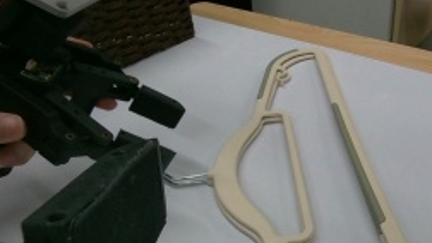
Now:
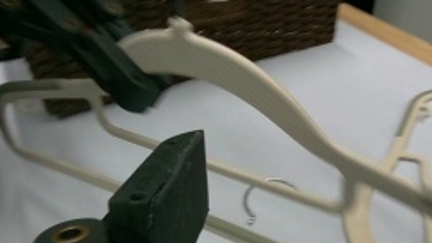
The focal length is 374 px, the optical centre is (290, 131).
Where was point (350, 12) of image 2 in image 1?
[210, 8]
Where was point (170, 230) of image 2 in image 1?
on the gripper
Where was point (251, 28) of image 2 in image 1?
[98, 37]
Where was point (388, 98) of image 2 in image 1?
[251, 72]
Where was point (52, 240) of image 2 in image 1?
on the gripper
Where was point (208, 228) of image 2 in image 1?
hidden
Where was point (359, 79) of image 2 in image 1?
[222, 63]
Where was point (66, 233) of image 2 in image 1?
on the gripper
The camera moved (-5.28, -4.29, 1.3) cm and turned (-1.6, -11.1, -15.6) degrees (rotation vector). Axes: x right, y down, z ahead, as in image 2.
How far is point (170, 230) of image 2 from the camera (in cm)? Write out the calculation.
In image 1: it moves with the camera, so can't triangulate
Depth ≈ 7.4 cm
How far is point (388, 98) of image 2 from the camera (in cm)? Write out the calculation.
In image 1: (251, 72)
Lens distortion: small
Corrected for the turn = (251, 72) rotated by (1.6, 11.1, 15.6) degrees = (342, 63)
Parallax in x = 342 − 388 = -46 px
Pixels from centre = 342 − 290 = 52 px
Depth = (focal length × move right − pixels from centre × move ahead) ÷ parallax = (374 × (-5.28) − 52 × 1.3) ÷ (-46) = (-1974.72 − 67.6) ÷ (-46) = -2042.32 ÷ (-46) = 44.4 cm
